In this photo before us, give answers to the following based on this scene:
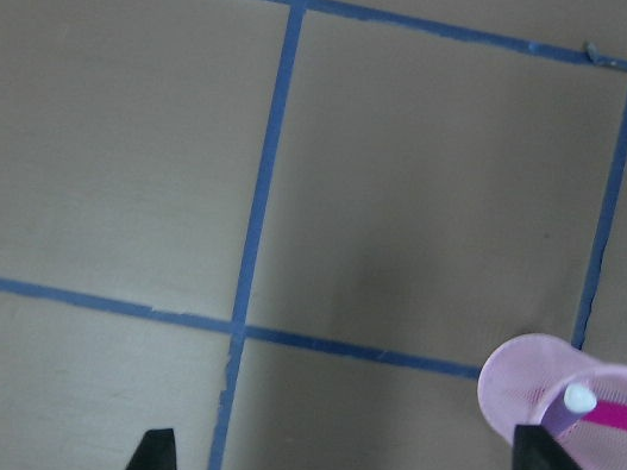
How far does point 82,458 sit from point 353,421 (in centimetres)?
20.2

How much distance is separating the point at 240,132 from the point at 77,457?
267 mm

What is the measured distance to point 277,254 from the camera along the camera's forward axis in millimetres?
396

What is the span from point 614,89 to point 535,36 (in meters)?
0.068

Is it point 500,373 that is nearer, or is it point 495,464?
point 500,373

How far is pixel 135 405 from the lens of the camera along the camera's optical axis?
0.399m

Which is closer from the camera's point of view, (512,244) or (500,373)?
(500,373)

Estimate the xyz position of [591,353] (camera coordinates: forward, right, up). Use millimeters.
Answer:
(407, 204, -87)

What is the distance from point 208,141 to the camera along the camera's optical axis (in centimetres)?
39.1

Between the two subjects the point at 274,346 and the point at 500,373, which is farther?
the point at 274,346

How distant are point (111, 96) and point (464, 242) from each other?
0.273 meters

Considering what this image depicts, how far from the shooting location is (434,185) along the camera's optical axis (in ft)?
1.303

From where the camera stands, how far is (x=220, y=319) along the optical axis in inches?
15.66

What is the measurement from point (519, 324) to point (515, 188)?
0.323 feet

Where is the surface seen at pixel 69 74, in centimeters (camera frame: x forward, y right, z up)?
(38.5, -17.2, 11.4)

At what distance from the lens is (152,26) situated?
1.263 ft

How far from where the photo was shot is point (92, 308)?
395 mm

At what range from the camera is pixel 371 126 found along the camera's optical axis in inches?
15.49

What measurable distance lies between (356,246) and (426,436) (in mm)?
149

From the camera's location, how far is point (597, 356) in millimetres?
407

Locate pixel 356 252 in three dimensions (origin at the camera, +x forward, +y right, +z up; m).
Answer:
(0.398, 0.031, -0.013)
